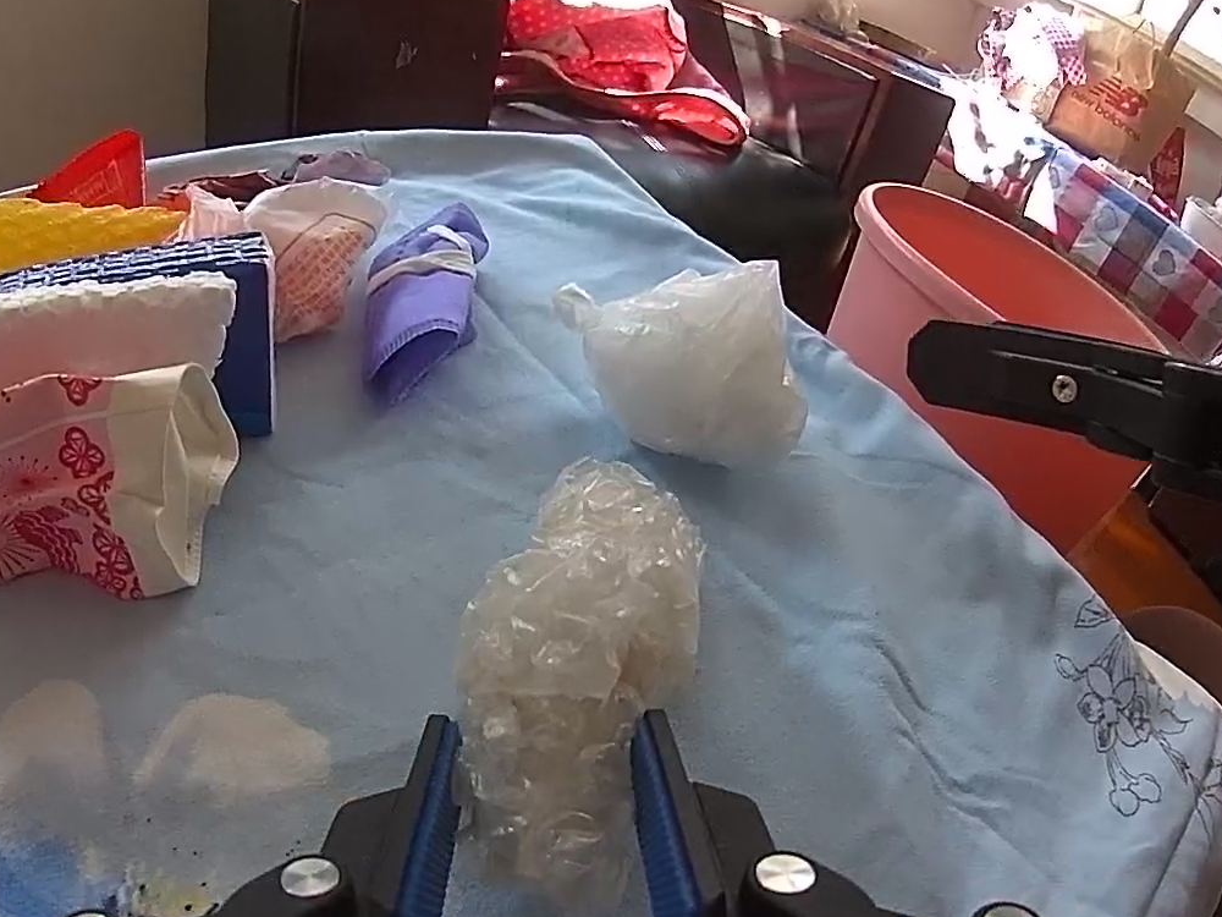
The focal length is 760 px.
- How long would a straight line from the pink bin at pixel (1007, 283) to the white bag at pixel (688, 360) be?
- In the real scene, the pink bin at pixel (1007, 283) and the white bag at pixel (688, 360) are separated by 368 mm, point to point.
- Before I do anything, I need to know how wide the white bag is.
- The width of the white bag is 53 mm.
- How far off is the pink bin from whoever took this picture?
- Measured from the camera, the pink bin is 410 mm away.
